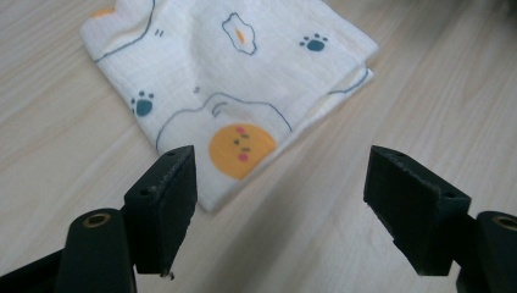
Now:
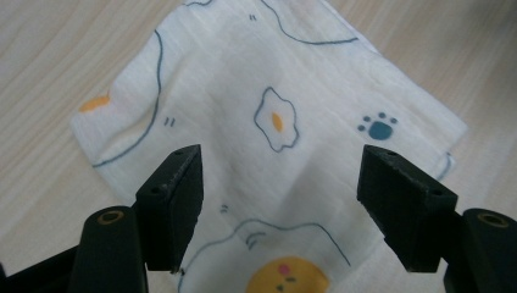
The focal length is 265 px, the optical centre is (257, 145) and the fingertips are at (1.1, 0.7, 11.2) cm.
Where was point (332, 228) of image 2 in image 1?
[278, 105]
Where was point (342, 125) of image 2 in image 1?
[288, 41]
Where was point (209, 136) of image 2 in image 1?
[187, 43]
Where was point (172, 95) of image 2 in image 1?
[163, 13]
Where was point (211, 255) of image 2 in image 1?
[184, 119]
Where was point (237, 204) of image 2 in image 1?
[206, 84]
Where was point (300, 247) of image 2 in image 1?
[254, 117]
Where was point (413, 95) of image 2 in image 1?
[339, 23]
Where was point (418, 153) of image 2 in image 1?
[343, 59]
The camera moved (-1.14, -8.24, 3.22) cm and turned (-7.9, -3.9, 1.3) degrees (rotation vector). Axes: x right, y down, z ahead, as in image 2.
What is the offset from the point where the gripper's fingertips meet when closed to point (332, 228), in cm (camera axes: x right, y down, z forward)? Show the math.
Match in image 1: (278, 105)
Lens distortion: small
With the camera's turn undone = (278, 105) rotated by (7.9, 3.9, -1.3) degrees = (296, 65)
Parallax in y = 65 - 228 = -163 px
Pixels from centre = 65 - 145 = -80 px
Depth = (focal length · move down - pixels from centre · move ahead) / parallax = (265 · (-8.24) - (-80) · 3.22) / (-163) = (-2183.6 - (-257.6)) / (-163) = -1926 / (-163) = 11.8 cm
Right of the camera = (x - centre x) · depth / focal length = (332 - 257) · 11.8 / 265 = 3.3 cm
Down from the camera = (y - centre y) · depth / focal length = (228 - 145) · 11.8 / 265 = 3.7 cm
Offset = (right, down, depth) - fingertips = (3.3, 3.7, 11.8) - (1.1, 0.7, 11.2) = (2.2, 3.0, 0.6) cm
Between the fingers? no
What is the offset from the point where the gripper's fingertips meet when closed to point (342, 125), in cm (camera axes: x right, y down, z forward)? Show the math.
Match in image 1: (288, 41)
Lens distortion: small
With the camera's turn undone = (288, 41) rotated by (7.9, 3.9, -1.3) degrees = (306, -6)
Parallax in y = -6 - 125 = -131 px
Pixels from centre = -6 - 145 = -151 px
Depth = (focal length · move down - pixels from centre · move ahead) / parallax = (265 · (-8.24) - (-151) · 3.22) / (-131) = (-2183.6 - (-486.22)) / (-131) = -1697.38 / (-131) = 13.0 cm
Right of the camera = (x - centre x) · depth / focal length = (342 - 257) · 13.0 / 265 = 4.2 cm
Down from the camera = (y - centre y) · depth / focal length = (125 - 145) · 13.0 / 265 = -1.0 cm
Offset = (right, down, depth) - fingertips = (4.2, -1.0, 13.0) - (1.1, 0.7, 11.2) = (3.1, -1.7, 1.8) cm
Between the fingers? no
